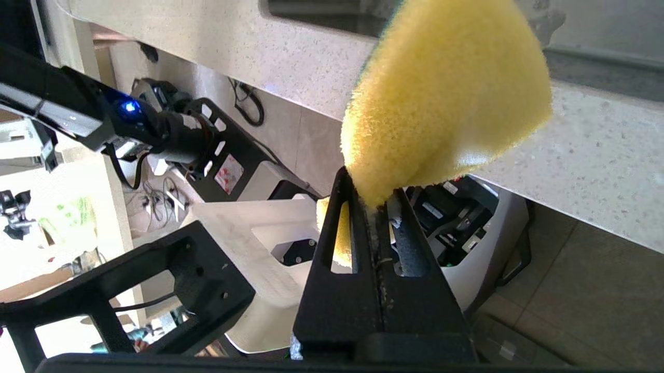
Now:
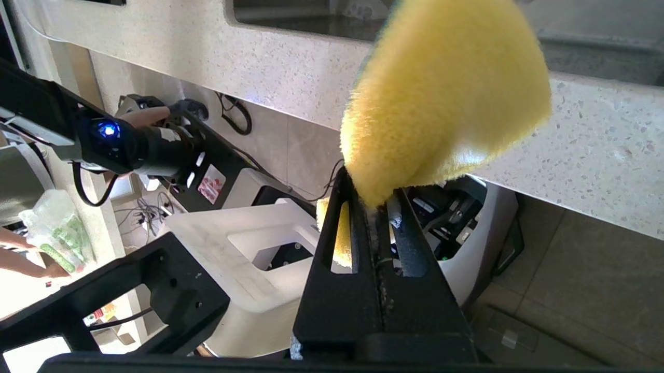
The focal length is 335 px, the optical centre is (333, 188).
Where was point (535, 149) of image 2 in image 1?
[571, 166]
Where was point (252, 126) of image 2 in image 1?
[264, 118]
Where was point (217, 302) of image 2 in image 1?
[242, 294]
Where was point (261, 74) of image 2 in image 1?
[291, 69]
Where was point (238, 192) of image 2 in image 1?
[256, 184]
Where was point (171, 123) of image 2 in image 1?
[192, 110]
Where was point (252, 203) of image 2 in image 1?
[269, 196]
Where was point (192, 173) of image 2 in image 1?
[210, 161]
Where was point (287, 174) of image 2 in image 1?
[296, 169]
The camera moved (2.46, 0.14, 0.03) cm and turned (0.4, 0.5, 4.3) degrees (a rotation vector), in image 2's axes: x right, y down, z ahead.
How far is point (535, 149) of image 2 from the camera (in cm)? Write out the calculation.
In image 1: (571, 166)
Lens distortion: small
Corrected for the turn = (571, 166) rotated by (-0.4, -0.5, -4.3) degrees = (564, 151)
Parallax in x = 564 - 535 = 29 px
Pixels from centre = 564 - 333 = 231 px
Depth = (focal length * move right - pixels from centre * move ahead) / parallax = (335 * 2.46 - 231 * 0.03) / 29 = (824.1 - 6.93) / 29 = 817.17 / 29 = 28.2 cm
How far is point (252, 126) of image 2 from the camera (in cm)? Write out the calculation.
In image 1: (264, 118)
Lens distortion: small
Corrected for the turn = (264, 118) rotated by (-0.4, -0.5, -4.3) degrees = (256, 126)
Parallax in x = 256 - 252 = 4 px, too small to triangulate
Estimated depth: about 194.6 cm
